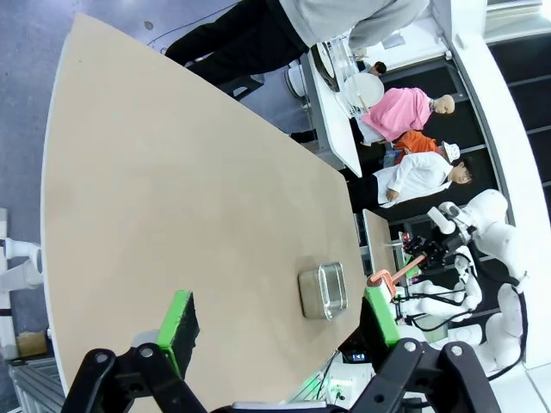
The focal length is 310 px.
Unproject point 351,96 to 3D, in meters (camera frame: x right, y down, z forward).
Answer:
(0.477, -0.709, 1.809)

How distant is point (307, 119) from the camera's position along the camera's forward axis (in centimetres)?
383.1

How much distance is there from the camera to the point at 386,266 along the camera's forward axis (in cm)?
246.4

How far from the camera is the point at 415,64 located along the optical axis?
4.148 meters

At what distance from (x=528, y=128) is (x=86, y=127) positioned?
4.863 m

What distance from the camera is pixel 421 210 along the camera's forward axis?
14.722 ft

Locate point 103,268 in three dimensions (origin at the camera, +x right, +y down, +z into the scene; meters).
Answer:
(-0.175, 0.059, 0.284)

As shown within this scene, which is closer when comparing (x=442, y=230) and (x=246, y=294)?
(x=246, y=294)

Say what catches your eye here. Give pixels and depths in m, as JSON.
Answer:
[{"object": "table", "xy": [172, 188], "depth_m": 0.403}]

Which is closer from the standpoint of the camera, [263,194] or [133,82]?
[133,82]

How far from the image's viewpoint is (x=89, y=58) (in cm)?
30.5

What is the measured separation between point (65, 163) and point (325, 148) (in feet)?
4.092

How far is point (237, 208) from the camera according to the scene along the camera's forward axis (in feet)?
1.737

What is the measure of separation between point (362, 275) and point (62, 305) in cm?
113.2

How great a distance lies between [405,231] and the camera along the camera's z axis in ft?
15.169

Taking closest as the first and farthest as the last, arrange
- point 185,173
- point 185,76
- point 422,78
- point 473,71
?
point 185,173 < point 185,76 < point 473,71 < point 422,78

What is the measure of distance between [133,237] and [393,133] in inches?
105.97

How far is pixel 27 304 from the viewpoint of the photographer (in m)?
0.755
